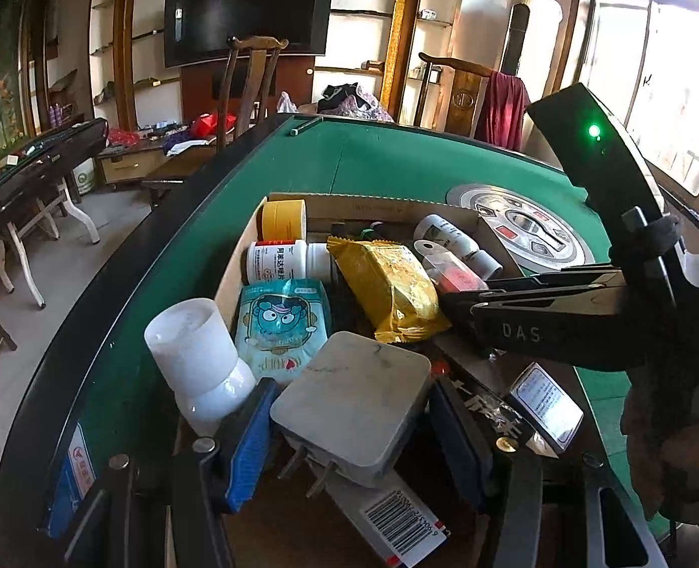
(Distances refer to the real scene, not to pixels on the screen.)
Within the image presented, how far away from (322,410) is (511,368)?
14.8 cm

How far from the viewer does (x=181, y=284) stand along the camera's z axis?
219mm

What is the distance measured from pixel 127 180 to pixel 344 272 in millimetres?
2556

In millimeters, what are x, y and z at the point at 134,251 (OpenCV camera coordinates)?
(-204, -34, 241)

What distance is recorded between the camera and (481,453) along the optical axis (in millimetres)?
65

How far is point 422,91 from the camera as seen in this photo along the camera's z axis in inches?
46.24

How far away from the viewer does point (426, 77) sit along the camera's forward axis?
3.711ft

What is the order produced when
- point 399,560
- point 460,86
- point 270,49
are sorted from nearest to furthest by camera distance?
point 399,560, point 270,49, point 460,86

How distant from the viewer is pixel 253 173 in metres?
0.39

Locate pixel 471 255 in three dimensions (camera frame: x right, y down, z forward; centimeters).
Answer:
(9.7, -2.4, 23.0)

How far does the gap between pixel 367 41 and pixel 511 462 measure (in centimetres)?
243.5

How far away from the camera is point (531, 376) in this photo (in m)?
0.14

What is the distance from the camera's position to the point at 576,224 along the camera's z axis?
41.7 centimetres

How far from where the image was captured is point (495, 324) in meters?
0.11

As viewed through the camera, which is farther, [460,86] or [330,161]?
[460,86]

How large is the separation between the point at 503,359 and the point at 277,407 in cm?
15.8

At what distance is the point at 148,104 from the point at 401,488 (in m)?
3.00

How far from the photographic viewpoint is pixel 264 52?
2.808ft

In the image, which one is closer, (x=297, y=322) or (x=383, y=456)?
(x=383, y=456)

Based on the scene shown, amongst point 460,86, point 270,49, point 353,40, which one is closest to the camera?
point 270,49

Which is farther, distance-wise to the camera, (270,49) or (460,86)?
(460,86)

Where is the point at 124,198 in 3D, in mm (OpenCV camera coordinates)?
(-1714, -680, 1828)

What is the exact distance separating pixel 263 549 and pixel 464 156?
2.170 feet
